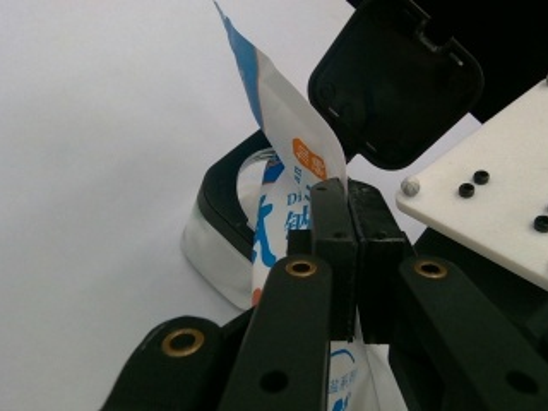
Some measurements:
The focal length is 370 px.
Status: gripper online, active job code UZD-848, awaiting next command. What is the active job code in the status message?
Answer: UZD-848
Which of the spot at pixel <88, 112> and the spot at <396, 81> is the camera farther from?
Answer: the spot at pixel <88, 112>
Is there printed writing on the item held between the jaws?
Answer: Yes, there is printed writing on it.
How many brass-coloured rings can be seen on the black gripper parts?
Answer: Three
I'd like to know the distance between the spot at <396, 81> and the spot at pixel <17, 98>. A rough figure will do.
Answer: 24 centimetres
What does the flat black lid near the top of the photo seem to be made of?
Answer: It seems to be made of plastic.
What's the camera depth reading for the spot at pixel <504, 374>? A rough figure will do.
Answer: 5 centimetres
